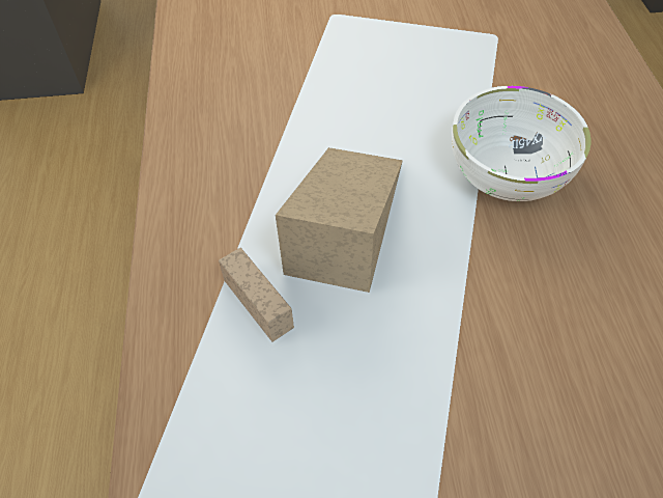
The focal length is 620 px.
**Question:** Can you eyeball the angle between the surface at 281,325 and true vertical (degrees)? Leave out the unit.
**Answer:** 0

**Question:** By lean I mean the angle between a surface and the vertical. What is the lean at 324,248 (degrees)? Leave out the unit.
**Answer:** 0

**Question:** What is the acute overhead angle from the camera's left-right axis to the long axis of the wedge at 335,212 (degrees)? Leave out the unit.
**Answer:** 76

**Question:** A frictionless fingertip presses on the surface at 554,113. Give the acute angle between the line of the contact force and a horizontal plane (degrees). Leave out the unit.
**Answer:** 8

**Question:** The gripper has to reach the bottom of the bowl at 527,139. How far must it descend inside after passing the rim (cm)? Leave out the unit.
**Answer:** 5.8

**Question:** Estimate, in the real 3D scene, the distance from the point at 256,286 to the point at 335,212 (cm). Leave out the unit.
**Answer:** 9.4

